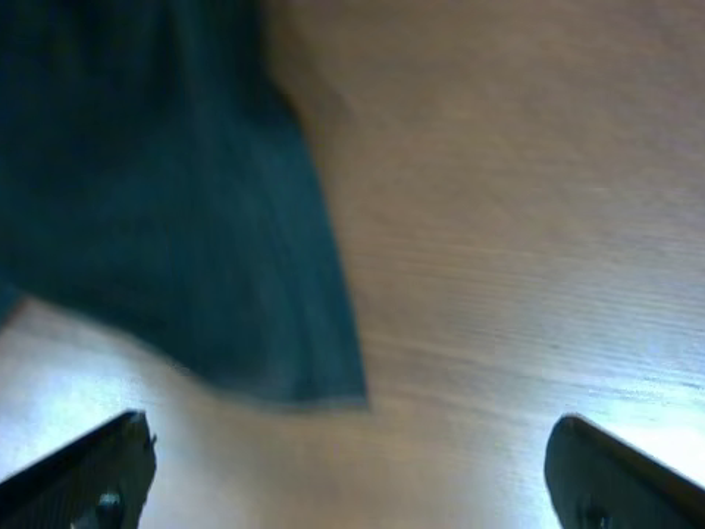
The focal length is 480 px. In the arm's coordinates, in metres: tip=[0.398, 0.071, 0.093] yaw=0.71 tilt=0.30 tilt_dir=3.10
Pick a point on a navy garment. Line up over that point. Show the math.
Navy garment: pixel (100, 171)
Where the gripper would land: (406, 297)
Offset right in the picture: about -0.137 m
Offset up in the picture: about 0.048 m
Picture right, in the arm's axes = (cos(yaw), sin(yaw)) = (cos(0.71), sin(0.71)) = (0.758, 0.652)
Picture up, in the arm's axes = (-sin(yaw), cos(yaw)) = (-0.652, 0.758)
Move = offset right * picture right + offset up * picture up = -0.137 * (0.758, 0.652) + 0.048 * (-0.652, 0.758) = (-0.135, -0.053) m
Goal = tip + move = (0.398, 0.071) + (-0.135, -0.053) = (0.263, 0.018) m
Length of the move = sqrt((-0.135)^2 + (-0.053)^2) = 0.145 m
Lined up already (within 0.02 m)? 0.145 >= 0.02, so no
